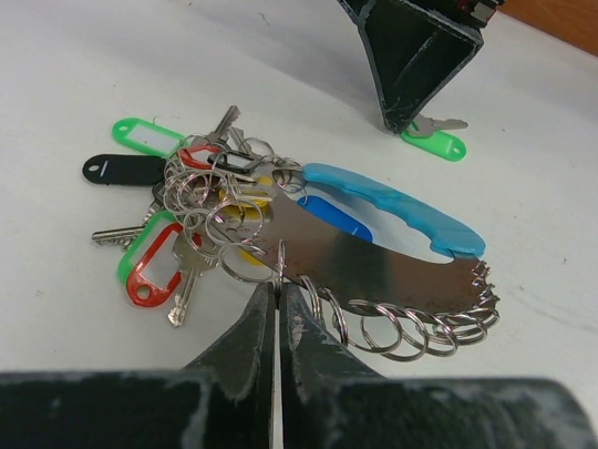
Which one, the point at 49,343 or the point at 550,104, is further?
the point at 550,104

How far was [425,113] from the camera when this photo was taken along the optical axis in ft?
1.025

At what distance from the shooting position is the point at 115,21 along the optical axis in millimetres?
310

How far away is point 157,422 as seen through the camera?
3.1 centimetres

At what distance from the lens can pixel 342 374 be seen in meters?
0.074

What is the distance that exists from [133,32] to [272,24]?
10.4 centimetres

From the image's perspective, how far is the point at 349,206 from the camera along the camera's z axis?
0.259 m

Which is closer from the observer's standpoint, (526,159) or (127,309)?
(127,309)

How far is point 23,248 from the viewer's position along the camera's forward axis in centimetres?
21.1

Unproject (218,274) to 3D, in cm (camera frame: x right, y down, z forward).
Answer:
(-4.2, 2.6, 22.2)

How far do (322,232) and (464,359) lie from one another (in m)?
0.104

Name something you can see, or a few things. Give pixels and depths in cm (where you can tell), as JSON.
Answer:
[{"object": "keyring", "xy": [337, 316]}, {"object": "blue handle", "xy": [399, 206], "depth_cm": 22.8}]

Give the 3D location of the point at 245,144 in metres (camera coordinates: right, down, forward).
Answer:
(-0.034, -0.050, 0.270)

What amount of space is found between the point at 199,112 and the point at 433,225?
0.162m

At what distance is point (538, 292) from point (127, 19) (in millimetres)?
330

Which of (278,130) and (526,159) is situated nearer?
(278,130)

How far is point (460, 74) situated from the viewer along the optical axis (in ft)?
1.124

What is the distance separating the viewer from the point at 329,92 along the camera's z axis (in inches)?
12.10
